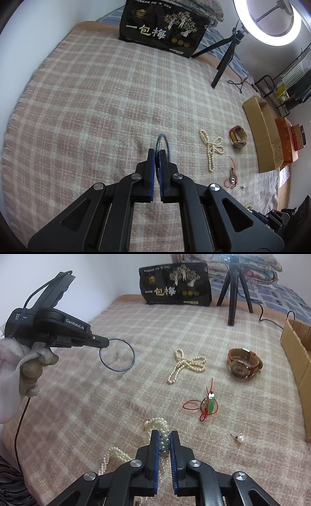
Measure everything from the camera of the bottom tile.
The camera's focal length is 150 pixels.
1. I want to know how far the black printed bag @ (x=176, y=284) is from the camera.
41.2 centimeters
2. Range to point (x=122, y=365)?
29.1 centimeters
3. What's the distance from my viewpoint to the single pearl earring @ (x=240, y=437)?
15.1 centimeters
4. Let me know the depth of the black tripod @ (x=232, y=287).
29.2 centimeters
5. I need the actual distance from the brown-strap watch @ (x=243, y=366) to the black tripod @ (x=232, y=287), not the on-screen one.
24.2 centimeters
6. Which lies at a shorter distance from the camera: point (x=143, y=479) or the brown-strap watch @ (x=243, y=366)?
point (x=143, y=479)
